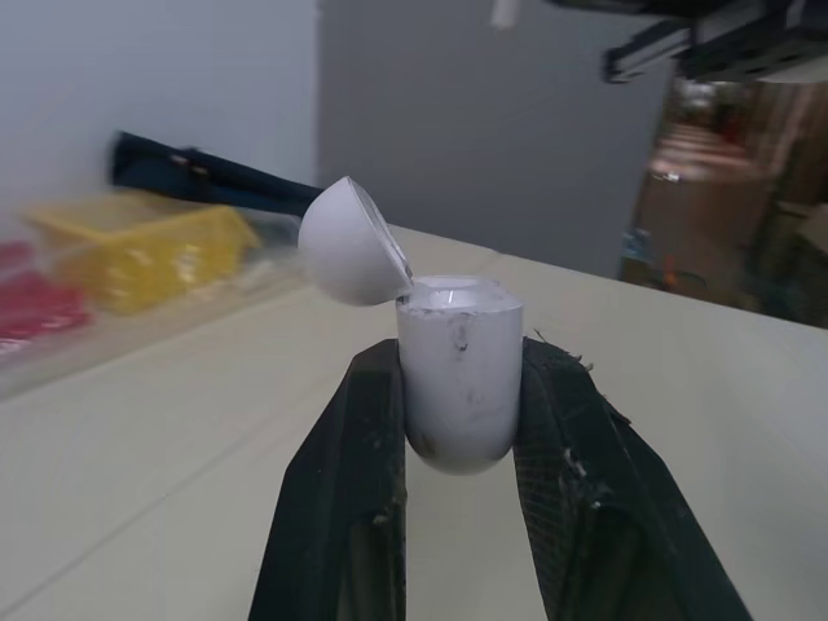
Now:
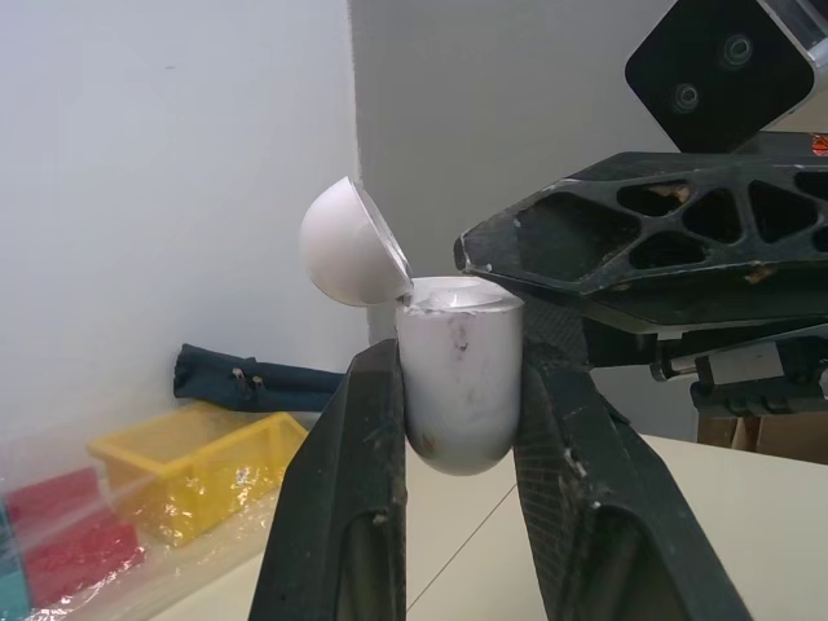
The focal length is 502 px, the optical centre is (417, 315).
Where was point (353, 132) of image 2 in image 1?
out of view
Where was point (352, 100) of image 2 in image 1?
out of view
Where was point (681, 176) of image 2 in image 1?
moved
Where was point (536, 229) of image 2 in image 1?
moved
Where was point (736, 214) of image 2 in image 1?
moved
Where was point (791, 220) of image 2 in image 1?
moved
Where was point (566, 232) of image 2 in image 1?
moved
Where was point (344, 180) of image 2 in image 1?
moved
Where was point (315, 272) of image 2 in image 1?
moved
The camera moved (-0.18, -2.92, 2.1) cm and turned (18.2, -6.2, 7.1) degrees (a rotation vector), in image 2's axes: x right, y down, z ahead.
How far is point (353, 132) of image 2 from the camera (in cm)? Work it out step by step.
Match in image 1: out of view, so can't triangulate
Depth by eye ≈ 86.0 cm
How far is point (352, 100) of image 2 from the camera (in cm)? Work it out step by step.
Match in image 1: out of view, so can't triangulate
Depth by eye ≈ 85.1 cm
